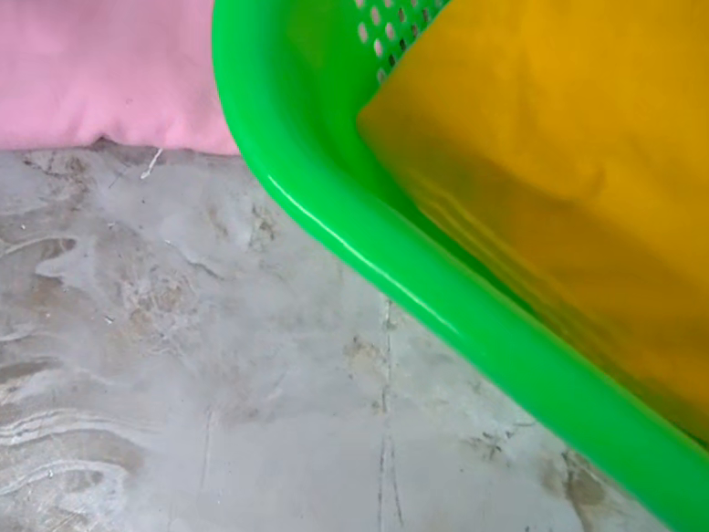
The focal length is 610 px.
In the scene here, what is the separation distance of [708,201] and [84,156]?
0.26 m

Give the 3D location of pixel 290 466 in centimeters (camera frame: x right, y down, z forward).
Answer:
(-2.5, 7.4, 23.8)

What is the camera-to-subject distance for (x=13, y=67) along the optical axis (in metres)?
0.29

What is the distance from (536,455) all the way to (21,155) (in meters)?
0.26

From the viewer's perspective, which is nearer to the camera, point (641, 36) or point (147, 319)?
point (641, 36)

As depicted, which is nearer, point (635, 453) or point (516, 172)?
point (635, 453)

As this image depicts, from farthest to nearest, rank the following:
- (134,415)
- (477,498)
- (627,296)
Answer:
(134,415)
(477,498)
(627,296)

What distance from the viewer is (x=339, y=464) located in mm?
236

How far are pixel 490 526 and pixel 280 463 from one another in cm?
8.3

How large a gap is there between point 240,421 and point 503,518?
10.8 cm

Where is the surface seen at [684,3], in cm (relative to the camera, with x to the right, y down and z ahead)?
(11.8, -8.7, 22.3)

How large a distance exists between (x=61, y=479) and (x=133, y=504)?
0.110 ft

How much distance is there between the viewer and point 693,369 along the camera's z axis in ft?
0.65

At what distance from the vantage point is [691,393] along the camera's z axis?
0.641 ft

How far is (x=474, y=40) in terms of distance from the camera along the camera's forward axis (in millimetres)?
231

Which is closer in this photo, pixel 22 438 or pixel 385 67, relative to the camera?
pixel 385 67

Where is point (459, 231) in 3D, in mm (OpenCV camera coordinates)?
(37, -11, 219)

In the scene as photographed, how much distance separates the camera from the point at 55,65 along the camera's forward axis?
10.97 inches

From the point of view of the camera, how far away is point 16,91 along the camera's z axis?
0.28m

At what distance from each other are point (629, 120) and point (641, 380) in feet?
0.28

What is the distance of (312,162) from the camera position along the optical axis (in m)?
0.16

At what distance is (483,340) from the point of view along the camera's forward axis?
14.3 cm

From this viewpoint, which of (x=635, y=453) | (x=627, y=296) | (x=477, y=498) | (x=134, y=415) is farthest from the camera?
(x=134, y=415)
